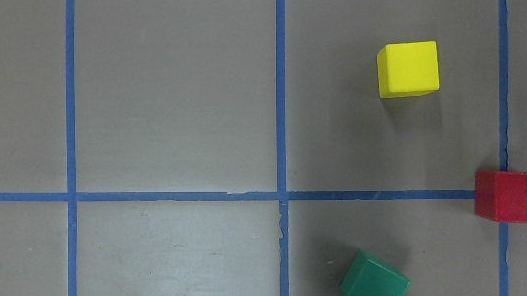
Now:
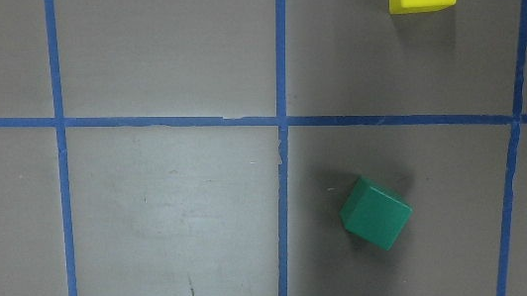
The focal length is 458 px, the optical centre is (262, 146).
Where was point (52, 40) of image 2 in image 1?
[71, 120]
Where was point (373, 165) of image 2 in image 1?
[371, 239]
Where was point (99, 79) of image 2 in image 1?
[112, 157]
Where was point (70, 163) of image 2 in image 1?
[79, 237]
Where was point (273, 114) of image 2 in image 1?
[274, 189]
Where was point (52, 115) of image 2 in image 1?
[65, 190]
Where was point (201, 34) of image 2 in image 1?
[208, 115]
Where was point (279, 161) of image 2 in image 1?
[280, 235]
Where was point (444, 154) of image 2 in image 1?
[438, 228]
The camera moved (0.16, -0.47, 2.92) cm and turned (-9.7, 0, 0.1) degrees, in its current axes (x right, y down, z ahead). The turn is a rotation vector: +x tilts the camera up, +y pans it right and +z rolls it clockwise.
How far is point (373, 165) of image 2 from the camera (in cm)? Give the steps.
Same point in image 1: (371, 239)
Lens distortion: small
Corrected for the turn = (371, 239) rotated by (9.7, 0, -0.1) degrees = (369, 160)
Disparity in y = 160 - 165 = -5 px, too small to triangulate
Depth ~ 48.9 cm
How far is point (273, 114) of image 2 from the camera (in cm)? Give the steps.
Same point in image 1: (274, 189)
Lens distortion: small
Corrected for the turn = (274, 189) rotated by (9.7, 0, -0.1) degrees = (274, 111)
Disparity in y = 111 - 114 = -3 px, too small to triangulate
Depth ~ 48.4 cm
